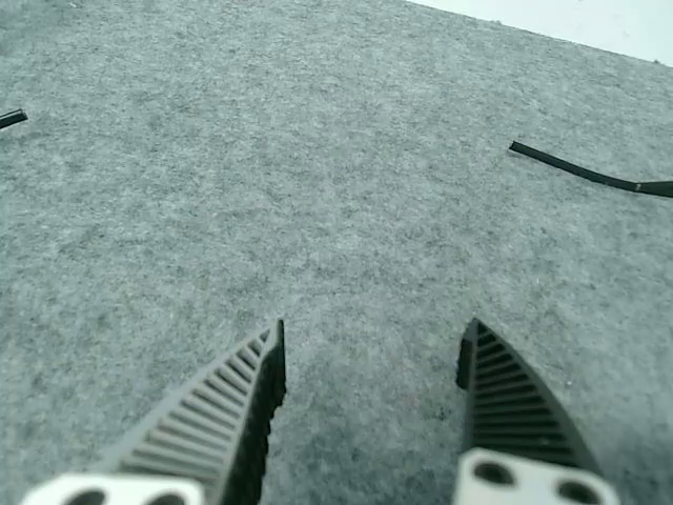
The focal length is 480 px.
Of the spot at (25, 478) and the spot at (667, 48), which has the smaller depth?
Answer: The spot at (25, 478).
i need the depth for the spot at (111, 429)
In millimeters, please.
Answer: Roughly 149 mm from the viewpoint.
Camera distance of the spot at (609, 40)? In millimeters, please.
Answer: It's roughly 289 mm from the lens.
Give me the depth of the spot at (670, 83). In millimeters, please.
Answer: I'd say 272 mm.
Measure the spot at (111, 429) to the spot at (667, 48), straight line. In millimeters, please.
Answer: I'd say 349 mm.
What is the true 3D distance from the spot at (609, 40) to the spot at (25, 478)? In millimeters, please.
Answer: ~355 mm
